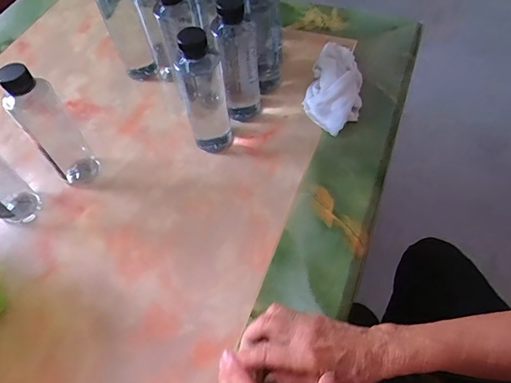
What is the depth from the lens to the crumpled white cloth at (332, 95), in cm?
60.4
